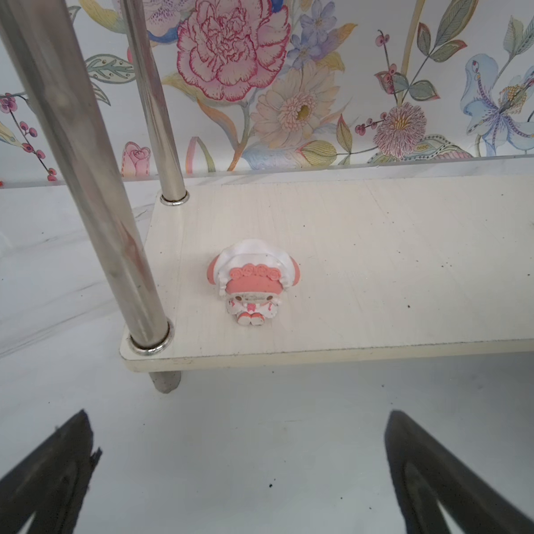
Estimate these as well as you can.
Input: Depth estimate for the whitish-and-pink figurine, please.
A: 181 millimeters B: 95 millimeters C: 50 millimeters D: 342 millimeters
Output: A
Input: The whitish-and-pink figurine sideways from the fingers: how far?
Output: right by 7 millimeters
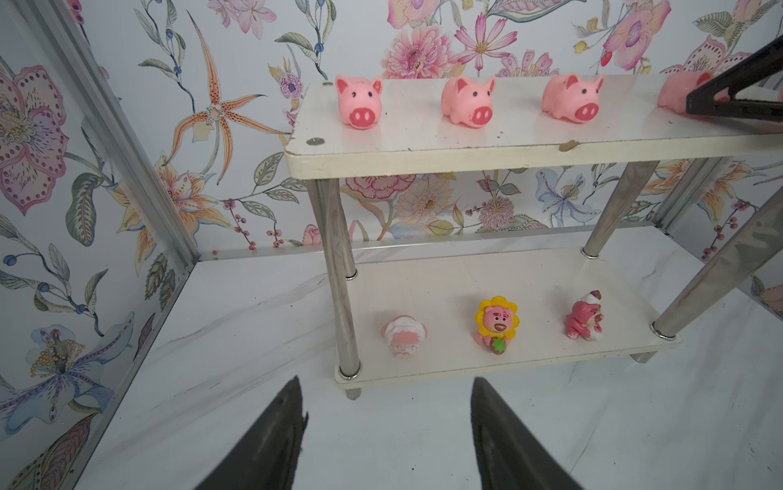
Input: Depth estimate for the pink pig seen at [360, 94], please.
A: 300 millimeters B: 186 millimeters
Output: B
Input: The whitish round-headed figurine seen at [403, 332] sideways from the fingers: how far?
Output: right by 20 millimeters
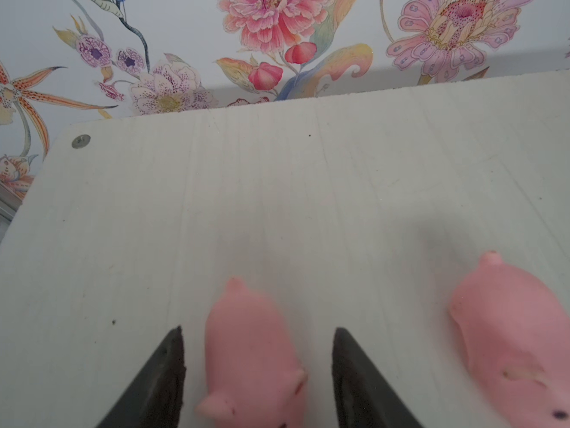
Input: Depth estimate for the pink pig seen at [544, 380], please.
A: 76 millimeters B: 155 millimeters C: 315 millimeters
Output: A
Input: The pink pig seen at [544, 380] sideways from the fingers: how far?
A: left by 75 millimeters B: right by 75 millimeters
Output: B
